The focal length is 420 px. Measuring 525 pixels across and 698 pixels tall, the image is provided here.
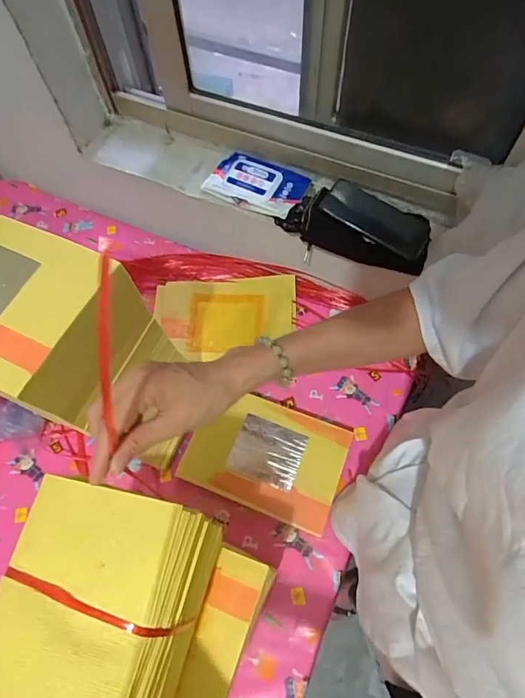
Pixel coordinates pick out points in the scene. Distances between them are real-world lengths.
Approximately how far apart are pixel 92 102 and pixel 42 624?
2.688ft

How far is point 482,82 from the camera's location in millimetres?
909

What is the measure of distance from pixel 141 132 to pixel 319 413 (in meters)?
0.612

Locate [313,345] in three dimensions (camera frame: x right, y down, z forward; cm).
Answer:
(4.5, -0.3, 37.0)

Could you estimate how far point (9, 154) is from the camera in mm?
907

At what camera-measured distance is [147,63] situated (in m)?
0.887

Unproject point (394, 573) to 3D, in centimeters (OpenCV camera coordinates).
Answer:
(13.0, 22.1, 41.3)

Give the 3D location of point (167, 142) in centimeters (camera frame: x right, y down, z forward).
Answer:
(-17.6, -38.2, 78.1)

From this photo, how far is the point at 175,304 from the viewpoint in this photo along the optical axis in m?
0.769

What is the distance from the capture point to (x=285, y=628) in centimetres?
55.5

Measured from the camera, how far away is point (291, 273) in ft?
2.527

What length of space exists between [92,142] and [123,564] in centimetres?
77.0

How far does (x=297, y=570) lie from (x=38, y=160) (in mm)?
919

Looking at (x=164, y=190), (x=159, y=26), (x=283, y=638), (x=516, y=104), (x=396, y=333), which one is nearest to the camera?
(x=396, y=333)

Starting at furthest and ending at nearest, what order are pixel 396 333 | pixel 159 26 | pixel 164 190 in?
1. pixel 164 190
2. pixel 159 26
3. pixel 396 333

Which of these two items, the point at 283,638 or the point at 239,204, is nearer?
the point at 283,638

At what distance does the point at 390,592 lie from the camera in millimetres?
421

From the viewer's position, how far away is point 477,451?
0.264 metres

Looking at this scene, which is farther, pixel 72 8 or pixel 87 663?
pixel 72 8

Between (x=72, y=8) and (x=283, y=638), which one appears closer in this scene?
(x=283, y=638)

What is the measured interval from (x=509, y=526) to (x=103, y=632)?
0.267 meters

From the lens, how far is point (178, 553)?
31.3 centimetres

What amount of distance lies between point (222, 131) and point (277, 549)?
676 millimetres
